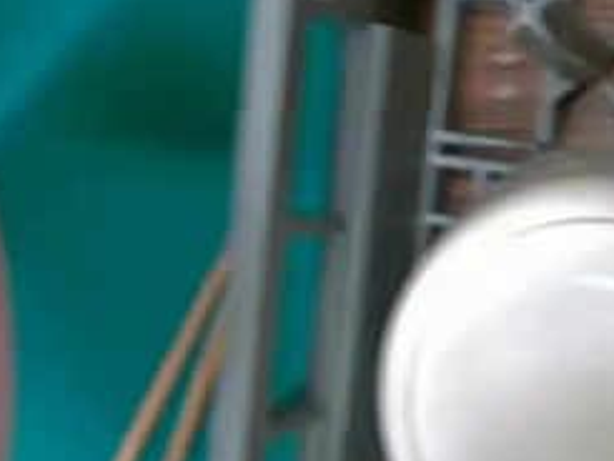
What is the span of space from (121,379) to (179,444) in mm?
38

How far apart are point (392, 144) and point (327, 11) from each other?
48mm

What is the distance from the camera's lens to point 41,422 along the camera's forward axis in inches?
14.46

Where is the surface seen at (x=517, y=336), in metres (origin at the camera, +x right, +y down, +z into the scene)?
(0.044, 0.022, 0.164)

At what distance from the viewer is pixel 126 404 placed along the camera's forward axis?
13.50 inches

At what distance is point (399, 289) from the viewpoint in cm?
25.1

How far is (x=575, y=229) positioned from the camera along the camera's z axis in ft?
0.514

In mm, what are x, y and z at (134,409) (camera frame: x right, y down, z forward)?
(-68, 73, 341)

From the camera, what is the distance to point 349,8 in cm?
20.4

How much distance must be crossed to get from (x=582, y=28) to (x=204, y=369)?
0.197m

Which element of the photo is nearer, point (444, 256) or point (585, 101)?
point (444, 256)

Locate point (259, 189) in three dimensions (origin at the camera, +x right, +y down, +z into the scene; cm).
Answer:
(-1.0, -0.9, 18.6)

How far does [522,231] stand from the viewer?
163 millimetres

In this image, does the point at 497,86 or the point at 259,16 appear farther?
the point at 497,86

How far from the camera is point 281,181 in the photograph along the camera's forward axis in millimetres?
189

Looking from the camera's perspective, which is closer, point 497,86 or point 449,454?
point 449,454

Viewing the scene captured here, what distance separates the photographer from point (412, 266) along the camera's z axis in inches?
10.09

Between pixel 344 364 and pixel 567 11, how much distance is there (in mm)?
111

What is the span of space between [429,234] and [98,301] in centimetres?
15.5

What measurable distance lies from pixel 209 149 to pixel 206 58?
0.034m

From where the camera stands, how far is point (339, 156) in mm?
220
